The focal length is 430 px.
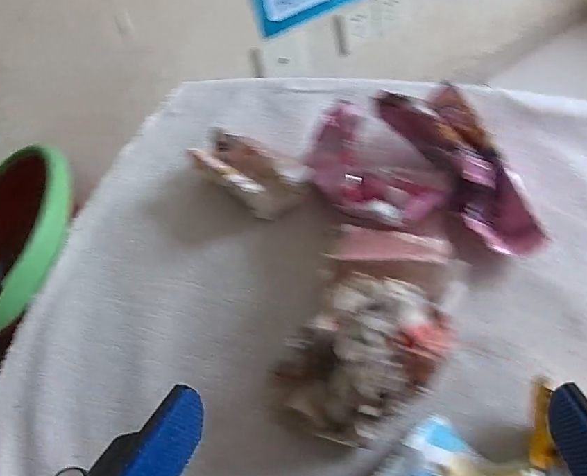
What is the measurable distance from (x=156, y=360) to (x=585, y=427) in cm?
25.4

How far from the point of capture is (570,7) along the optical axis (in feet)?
3.784

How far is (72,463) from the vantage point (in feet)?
0.768

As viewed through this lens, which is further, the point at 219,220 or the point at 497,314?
the point at 219,220

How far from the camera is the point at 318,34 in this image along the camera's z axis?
690 millimetres

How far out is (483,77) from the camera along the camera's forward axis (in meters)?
1.078

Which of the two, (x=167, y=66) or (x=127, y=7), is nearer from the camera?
(x=127, y=7)

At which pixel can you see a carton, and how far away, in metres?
[245,177], 0.315 metres

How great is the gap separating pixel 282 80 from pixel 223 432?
1.140 feet

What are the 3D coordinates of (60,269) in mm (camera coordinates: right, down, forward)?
(-210, 24, 340)

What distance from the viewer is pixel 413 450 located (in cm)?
17.7

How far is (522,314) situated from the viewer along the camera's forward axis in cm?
22.7

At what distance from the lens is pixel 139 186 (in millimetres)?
381

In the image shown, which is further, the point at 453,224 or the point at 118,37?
the point at 118,37

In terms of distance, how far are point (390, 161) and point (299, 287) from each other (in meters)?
0.127

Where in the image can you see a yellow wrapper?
(542, 429)

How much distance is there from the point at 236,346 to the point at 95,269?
0.155m

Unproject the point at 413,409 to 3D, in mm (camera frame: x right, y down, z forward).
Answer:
(63, 93, 212)

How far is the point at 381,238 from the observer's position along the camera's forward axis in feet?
0.776
